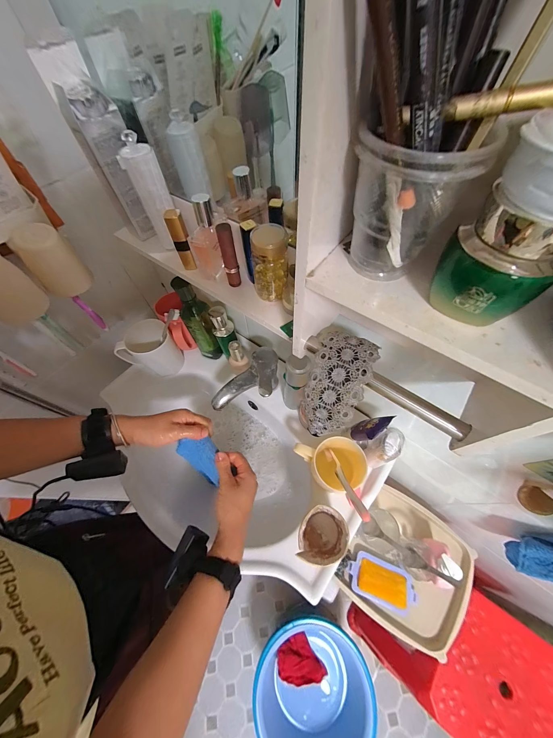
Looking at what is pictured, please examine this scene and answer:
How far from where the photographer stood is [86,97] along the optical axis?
0.948 ft

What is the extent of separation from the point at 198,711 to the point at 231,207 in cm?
151.8

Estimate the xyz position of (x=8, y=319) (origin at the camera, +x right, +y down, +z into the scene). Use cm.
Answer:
(-43.1, -8.0, 39.9)

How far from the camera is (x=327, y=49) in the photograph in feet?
0.327

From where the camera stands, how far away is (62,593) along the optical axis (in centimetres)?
28.6

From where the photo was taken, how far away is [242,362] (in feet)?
1.745

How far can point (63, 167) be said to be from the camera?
16.46 inches

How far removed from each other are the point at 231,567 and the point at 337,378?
283 mm

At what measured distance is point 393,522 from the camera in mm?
586

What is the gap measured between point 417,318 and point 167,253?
0.388 metres

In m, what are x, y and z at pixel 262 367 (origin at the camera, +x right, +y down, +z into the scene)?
(-0.025, -0.002, 0.438)

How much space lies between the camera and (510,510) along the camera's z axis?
17.50 inches

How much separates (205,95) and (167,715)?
87.9cm

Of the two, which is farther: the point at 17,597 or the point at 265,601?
the point at 265,601

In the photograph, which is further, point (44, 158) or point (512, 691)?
point (512, 691)

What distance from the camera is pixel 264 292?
0.335 m

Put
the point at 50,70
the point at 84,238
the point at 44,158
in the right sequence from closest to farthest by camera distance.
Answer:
the point at 50,70 → the point at 44,158 → the point at 84,238

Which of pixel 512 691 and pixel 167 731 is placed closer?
pixel 167 731

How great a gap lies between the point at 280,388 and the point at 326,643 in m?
0.923

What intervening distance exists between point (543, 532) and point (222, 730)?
1.214m

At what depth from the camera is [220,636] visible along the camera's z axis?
3.125ft

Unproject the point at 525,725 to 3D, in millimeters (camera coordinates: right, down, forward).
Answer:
(544, 778, 542)

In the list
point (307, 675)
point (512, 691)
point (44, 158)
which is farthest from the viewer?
point (307, 675)
